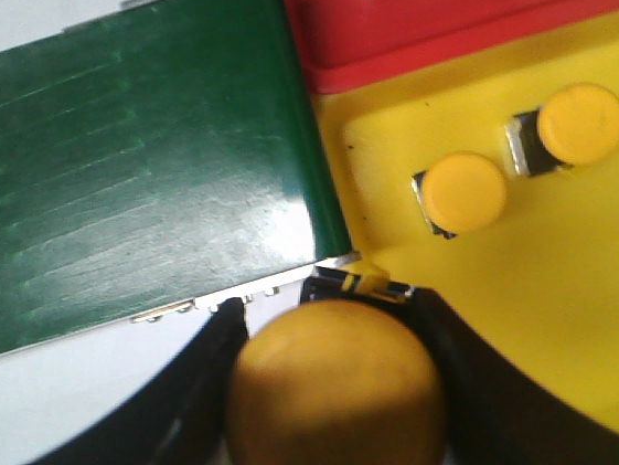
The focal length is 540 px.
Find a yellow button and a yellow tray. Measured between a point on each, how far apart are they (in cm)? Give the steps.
Yellow button: at (582, 119), depth ~ 24.3 cm
Yellow tray: at (568, 283), depth ~ 31.1 cm
Difference in the image plane ~ 8.8 cm
Depth difference = 31.1 - 24.3 = 6.8 cm
Straight-line distance = sqrt(difference in the image plane**2 + depth difference**2) = sqrt(8.8**2 + 6.8**2) = 11.1 cm
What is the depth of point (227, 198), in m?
0.263
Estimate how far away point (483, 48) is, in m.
0.293
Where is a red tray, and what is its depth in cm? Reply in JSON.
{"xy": [449, 7], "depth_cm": 32.6}
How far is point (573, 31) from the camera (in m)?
0.298
